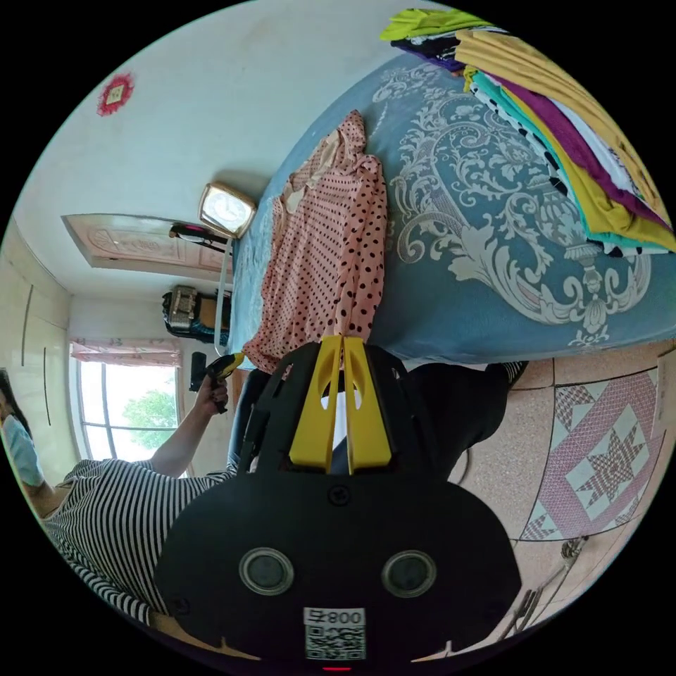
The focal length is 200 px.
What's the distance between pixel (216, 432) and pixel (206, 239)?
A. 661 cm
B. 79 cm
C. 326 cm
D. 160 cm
C
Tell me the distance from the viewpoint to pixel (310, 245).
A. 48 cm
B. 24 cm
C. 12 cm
A
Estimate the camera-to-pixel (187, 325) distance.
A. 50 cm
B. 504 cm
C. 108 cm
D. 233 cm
D
